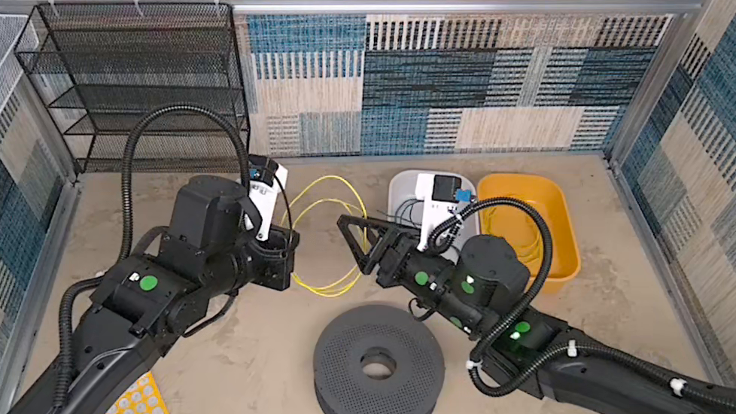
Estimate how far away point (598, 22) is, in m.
1.05
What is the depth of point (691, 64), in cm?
104.0
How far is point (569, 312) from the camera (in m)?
1.00
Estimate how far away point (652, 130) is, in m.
1.17
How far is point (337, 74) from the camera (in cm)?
112.3
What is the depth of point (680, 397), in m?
0.48
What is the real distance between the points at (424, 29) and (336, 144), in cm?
31.7
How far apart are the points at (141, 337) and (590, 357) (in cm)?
41.6
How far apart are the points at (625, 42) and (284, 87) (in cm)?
66.0
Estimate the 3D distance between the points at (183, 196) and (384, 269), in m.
0.25
